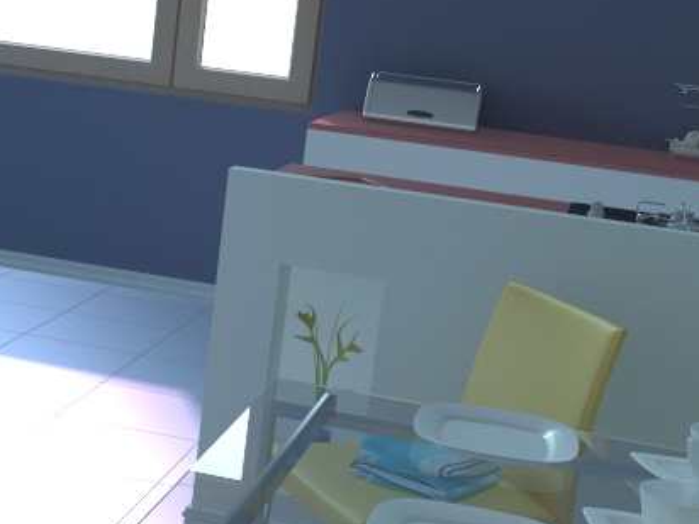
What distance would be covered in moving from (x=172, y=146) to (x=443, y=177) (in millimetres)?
1199

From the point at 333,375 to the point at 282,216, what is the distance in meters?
0.55

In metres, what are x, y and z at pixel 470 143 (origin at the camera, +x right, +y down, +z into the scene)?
(0.36, -0.36, 4.59)

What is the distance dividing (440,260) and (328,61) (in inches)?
91.2

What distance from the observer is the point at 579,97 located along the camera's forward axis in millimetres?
5071

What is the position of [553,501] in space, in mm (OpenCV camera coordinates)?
(256, 302, 1935)

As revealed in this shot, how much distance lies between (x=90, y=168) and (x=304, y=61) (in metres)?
0.88

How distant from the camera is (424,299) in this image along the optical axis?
302 centimetres

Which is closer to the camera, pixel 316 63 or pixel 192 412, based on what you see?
pixel 192 412

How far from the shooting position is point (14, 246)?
18.1 feet

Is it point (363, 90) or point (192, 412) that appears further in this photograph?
point (363, 90)

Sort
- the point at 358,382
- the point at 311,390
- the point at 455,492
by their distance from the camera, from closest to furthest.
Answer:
the point at 455,492 < the point at 311,390 < the point at 358,382

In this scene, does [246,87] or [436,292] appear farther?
[246,87]

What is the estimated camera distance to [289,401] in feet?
7.26

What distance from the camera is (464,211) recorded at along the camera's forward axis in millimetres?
2976

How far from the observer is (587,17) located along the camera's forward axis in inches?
198

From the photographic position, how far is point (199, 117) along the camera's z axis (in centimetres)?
532

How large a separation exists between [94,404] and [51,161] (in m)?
1.65

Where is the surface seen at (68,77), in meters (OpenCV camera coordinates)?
(-1.03, -0.68, 5.44)

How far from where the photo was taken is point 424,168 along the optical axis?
459 centimetres

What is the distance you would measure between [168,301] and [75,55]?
96cm

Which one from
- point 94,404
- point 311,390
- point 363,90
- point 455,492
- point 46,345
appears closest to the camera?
point 455,492

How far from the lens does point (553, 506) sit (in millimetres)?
1915
